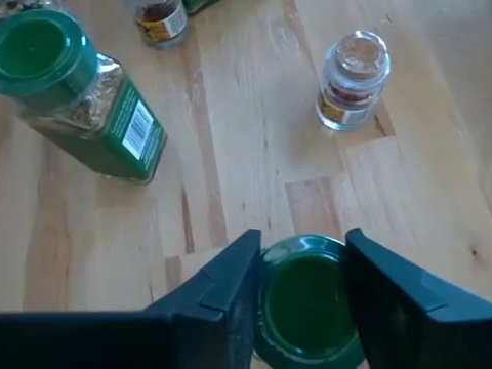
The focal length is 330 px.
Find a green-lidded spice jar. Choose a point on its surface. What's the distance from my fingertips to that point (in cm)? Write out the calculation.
Where the fingertips would meet: at (303, 242), depth ~ 10.9 cm
Green-lidded spice jar: at (73, 90), depth ~ 14.4 cm
Forward = object depth - fingertip depth = 14.4 - 10.9 = 3.5 cm
Right of the fingertips ~ -9.7 cm
Down from the fingertips ~ -6.0 cm
Distance = sqrt(forward**2 + right**2 + down**2) = sqrt(3.5**2 + (-9.7)**2 + (-6.0)**2) = 11.9 cm
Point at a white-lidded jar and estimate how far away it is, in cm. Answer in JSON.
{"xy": [358, 62], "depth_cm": 18.9}
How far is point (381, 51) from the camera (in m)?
0.191
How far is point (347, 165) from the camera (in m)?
0.233
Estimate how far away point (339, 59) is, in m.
0.191
